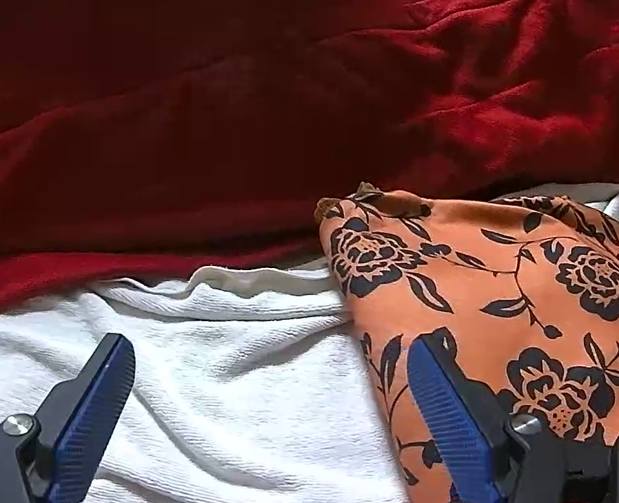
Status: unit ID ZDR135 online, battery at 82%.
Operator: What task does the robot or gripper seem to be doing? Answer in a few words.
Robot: Probably handling or folding fabric
Operator: Calculate the distance from pixel (538, 302) to the large red blanket located at (236, 57). [mm] Answer in JSON.
Robot: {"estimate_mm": 363}
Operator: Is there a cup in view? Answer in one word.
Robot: No
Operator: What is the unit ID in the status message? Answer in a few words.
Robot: ZDR135
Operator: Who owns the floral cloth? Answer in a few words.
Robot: Can't tell from the photo
